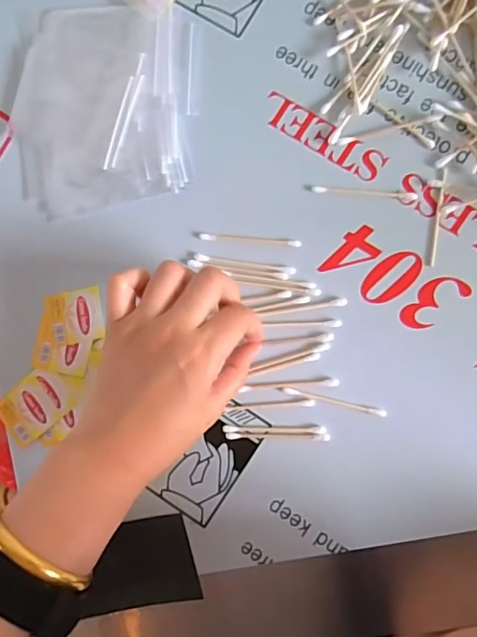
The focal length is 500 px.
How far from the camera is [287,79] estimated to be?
366mm

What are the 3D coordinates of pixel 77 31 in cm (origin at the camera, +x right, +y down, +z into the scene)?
(-12.1, -21.6, 37.9)

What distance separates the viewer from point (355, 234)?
0.356 meters

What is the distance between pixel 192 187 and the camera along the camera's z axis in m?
0.370

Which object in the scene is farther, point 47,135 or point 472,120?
point 47,135

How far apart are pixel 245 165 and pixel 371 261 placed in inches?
4.48

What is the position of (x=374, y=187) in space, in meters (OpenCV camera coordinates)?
(0.096, -0.092, 0.356)

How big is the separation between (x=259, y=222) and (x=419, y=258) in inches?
4.52

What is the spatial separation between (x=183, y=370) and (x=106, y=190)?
16.6cm

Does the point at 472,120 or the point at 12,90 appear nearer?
the point at 472,120

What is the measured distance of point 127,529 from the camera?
1.166 feet

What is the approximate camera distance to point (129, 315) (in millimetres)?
301

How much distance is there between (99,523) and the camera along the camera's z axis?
0.277m

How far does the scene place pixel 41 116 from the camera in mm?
380

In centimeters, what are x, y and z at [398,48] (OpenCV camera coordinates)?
(11.3, -19.0, 35.6)

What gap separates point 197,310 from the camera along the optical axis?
0.297 meters

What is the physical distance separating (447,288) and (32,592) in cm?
30.8

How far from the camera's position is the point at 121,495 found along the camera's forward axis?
0.284 meters

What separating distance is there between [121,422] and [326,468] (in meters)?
0.151

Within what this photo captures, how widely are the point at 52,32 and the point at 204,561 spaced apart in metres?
0.411

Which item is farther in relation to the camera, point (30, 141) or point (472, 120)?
point (30, 141)
